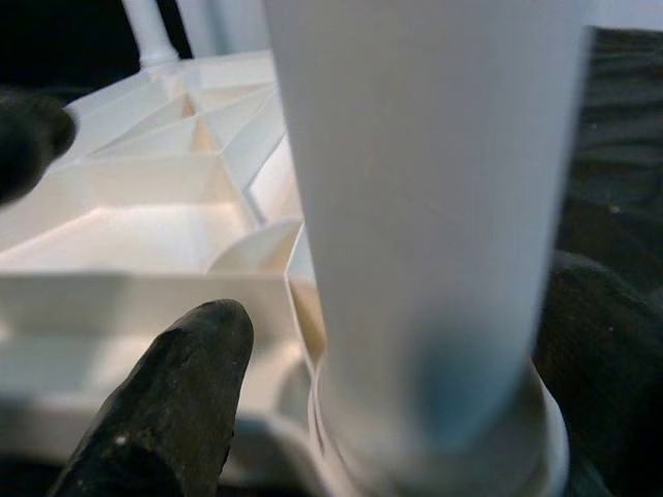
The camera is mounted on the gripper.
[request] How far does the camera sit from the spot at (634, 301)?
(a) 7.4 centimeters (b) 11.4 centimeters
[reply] (a)
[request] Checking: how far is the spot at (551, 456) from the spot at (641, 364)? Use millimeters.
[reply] 23 millimeters
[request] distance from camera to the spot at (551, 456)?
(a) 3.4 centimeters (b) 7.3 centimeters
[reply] (b)
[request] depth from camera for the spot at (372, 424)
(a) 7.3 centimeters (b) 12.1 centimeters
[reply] (a)
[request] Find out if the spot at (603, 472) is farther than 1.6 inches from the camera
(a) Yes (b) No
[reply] (a)
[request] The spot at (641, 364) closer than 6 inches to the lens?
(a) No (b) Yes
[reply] (b)
